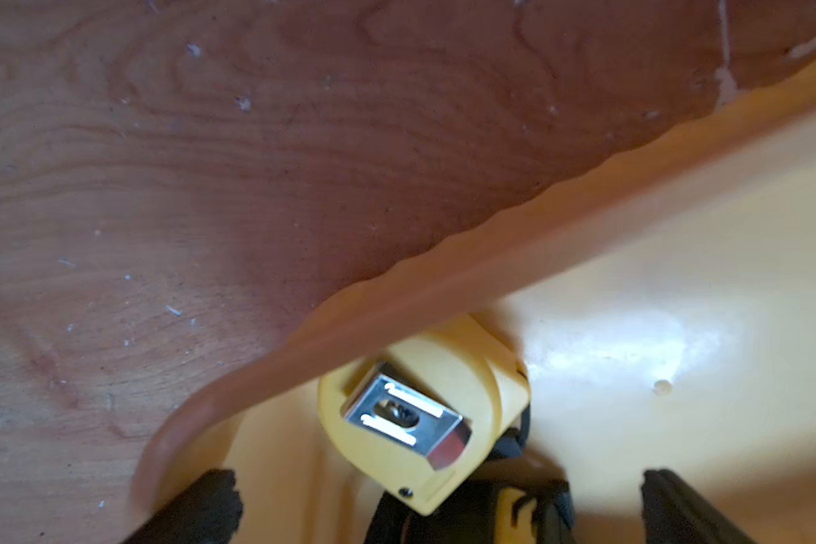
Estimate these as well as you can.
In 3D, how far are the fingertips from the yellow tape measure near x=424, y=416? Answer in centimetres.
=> Roughly 2 cm
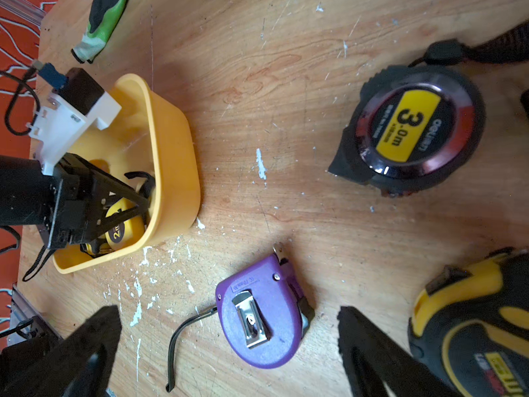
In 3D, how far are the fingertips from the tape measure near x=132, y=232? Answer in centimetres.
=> Roughly 21 cm
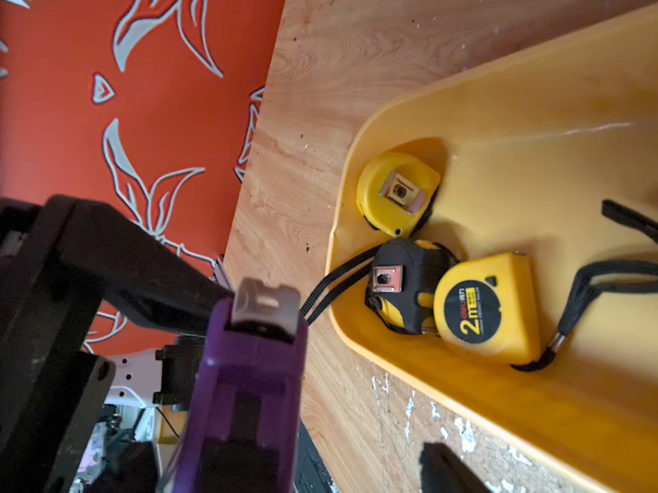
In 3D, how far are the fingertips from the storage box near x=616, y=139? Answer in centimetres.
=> Roughly 22 cm
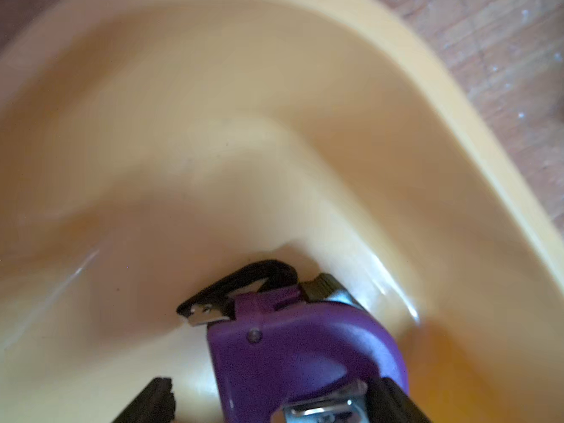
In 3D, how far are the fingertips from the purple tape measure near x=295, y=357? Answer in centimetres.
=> Roughly 2 cm
